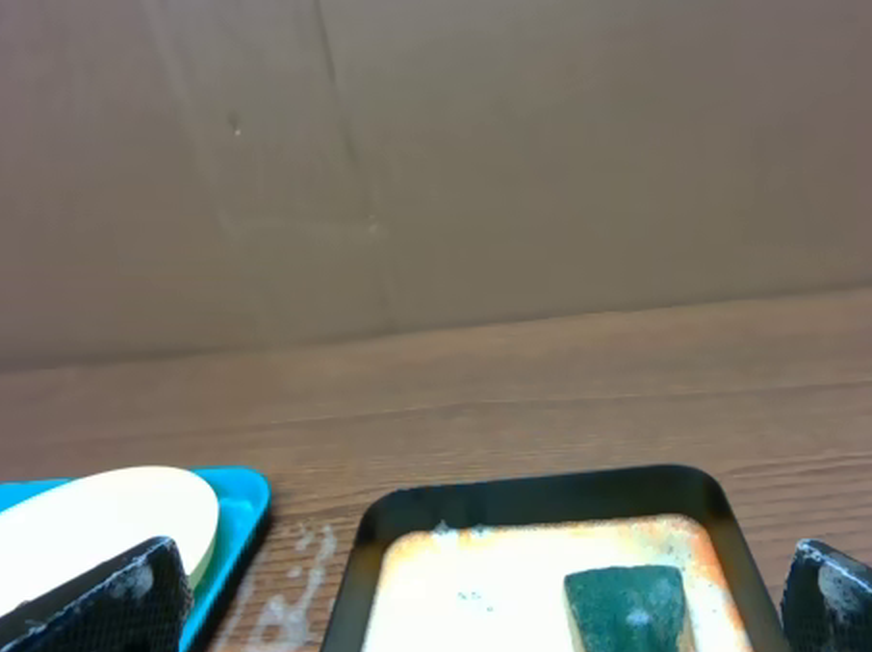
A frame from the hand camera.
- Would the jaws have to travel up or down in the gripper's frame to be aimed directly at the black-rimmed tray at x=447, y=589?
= down
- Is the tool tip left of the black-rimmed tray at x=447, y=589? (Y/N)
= N.
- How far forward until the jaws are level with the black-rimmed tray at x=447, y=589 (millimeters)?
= 165
